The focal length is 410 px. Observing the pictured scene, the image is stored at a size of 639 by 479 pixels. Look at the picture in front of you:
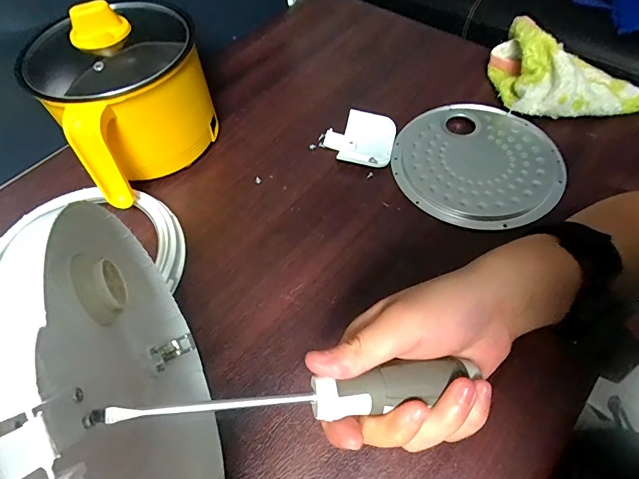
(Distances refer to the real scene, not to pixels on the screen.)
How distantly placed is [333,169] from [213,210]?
0.142 m

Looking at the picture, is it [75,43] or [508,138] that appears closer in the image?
[75,43]

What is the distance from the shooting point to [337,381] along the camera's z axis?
19.8cm

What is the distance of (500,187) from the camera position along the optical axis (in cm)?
43.3

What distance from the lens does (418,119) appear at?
505 mm

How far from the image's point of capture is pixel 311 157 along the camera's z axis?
48.8 centimetres

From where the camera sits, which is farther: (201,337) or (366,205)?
(366,205)

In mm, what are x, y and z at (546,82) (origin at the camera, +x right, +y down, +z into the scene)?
(265, -183, 477)

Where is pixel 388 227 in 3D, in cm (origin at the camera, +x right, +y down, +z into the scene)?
(7.2, -1.2, 42.7)

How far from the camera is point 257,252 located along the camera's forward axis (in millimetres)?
415

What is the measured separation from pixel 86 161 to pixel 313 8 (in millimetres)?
473

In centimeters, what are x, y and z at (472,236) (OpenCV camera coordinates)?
(15.4, -0.3, 41.2)

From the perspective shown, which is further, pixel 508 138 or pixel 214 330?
pixel 508 138

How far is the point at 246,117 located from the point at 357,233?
0.235m

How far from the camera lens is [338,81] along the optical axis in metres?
0.570

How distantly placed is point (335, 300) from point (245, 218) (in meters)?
0.138

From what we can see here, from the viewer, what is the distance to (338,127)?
0.497m

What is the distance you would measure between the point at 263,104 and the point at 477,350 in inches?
17.24

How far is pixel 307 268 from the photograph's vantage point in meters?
0.404

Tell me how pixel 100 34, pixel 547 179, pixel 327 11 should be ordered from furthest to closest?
pixel 327 11, pixel 547 179, pixel 100 34

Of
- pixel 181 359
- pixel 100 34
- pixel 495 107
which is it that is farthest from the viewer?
pixel 495 107

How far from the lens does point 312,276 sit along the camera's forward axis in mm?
398

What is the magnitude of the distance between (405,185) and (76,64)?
36.7 cm
